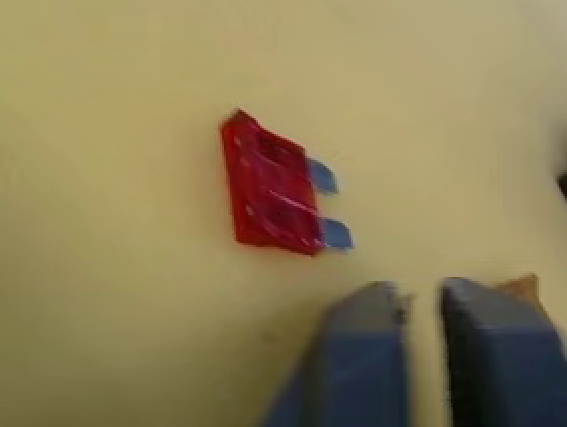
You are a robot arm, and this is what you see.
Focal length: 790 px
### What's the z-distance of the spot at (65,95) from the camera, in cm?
The spot at (65,95) sits about 10.0 cm away.

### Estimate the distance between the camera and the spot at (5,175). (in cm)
Its depth is about 8.9 cm.

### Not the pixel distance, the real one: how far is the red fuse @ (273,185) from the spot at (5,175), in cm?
It comes to 3.5 cm.

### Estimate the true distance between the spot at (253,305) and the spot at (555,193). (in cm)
Close to 10.8 cm.

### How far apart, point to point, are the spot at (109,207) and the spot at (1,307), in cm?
Somewhere around 1.9 cm.

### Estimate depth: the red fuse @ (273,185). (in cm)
Estimated at 10.8 cm.

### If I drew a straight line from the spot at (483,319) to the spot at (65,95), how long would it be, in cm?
roughly 5.7 cm

